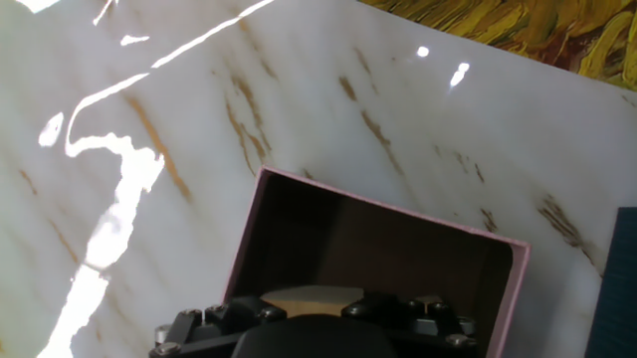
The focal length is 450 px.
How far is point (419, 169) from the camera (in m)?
0.306
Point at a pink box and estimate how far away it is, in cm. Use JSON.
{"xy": [328, 238], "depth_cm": 30.5}
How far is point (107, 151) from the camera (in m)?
0.324
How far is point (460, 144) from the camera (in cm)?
30.5
